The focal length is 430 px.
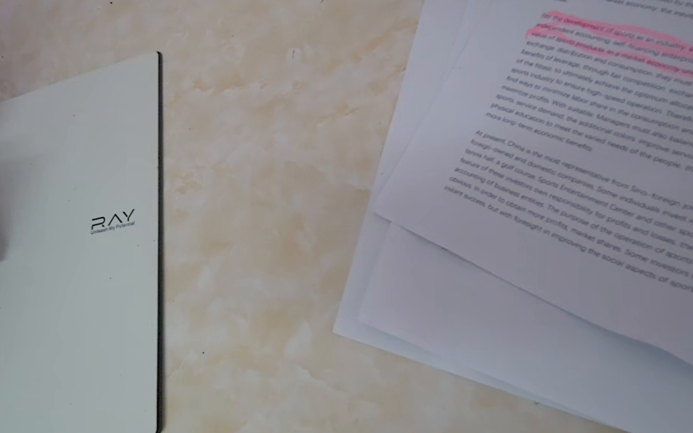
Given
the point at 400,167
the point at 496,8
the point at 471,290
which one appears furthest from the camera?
the point at 496,8

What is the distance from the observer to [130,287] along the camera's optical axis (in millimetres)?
302

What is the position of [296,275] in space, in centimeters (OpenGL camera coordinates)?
(-3.5, -3.7, -28.1)

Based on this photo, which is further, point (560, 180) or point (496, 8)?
point (496, 8)

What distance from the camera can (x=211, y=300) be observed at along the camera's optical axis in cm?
28.6

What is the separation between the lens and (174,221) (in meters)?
0.313

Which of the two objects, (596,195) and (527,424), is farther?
(596,195)

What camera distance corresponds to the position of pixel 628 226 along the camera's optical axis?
0.255m

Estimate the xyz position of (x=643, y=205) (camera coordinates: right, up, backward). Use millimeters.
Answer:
(149, 4, -257)

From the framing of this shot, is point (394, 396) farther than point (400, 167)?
No

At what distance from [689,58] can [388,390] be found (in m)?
0.237

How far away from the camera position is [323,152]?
30.8 cm

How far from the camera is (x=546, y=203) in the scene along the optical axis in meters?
0.267

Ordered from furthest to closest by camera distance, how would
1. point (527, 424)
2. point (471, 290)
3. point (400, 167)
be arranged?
point (400, 167), point (471, 290), point (527, 424)

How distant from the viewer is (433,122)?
0.298 meters

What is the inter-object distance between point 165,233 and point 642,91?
31.1cm

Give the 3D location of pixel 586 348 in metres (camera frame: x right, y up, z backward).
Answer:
(0.116, -0.063, -0.239)

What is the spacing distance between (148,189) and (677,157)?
1.099ft

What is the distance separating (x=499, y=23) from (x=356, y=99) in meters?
0.100

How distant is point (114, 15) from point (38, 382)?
0.334m

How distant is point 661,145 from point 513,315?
0.376 ft

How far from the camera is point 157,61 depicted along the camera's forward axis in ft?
1.227

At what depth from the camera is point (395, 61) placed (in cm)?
31.9
